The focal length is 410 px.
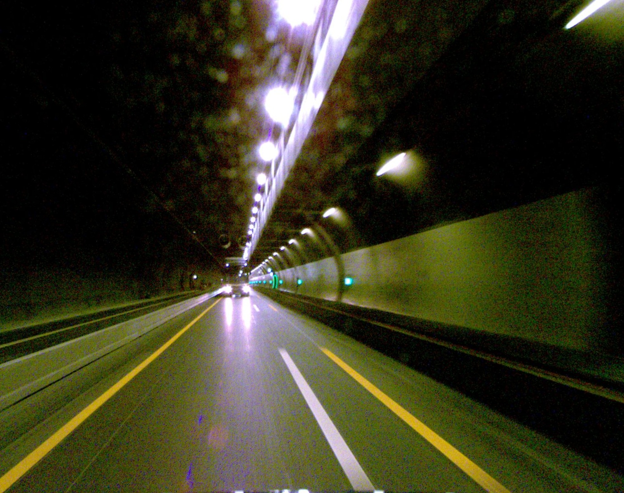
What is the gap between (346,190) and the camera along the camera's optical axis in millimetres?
17122

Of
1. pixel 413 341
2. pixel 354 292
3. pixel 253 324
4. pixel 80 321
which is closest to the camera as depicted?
pixel 413 341

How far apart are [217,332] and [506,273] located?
8.21 m

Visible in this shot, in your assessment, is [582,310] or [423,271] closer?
[582,310]

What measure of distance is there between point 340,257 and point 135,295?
2138cm

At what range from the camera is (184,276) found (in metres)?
72.3

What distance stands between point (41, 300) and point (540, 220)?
68.3 ft

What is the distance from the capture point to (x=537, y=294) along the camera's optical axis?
9.92 metres

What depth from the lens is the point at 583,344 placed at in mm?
8488

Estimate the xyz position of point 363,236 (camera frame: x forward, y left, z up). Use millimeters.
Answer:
(20859, -2277, 431)

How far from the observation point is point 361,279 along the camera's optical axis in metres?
23.0

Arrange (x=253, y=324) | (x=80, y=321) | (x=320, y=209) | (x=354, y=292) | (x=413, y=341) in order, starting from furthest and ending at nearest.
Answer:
(x=354, y=292) > (x=320, y=209) > (x=80, y=321) > (x=253, y=324) > (x=413, y=341)

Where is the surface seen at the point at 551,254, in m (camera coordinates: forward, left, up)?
(9.54, -4.79, -0.22)

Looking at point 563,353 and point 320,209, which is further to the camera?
point 320,209

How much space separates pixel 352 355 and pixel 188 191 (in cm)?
2242

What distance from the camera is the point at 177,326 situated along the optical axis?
1467 cm

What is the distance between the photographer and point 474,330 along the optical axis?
1184cm

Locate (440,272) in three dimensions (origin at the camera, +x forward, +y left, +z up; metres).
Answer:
(14.38, -4.01, -0.88)

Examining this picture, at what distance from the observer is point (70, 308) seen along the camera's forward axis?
72.1ft

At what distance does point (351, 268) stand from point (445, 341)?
48.2ft

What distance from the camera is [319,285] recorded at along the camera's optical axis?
34.5m

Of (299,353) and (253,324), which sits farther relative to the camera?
(253,324)

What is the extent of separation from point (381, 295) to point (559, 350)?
10970mm
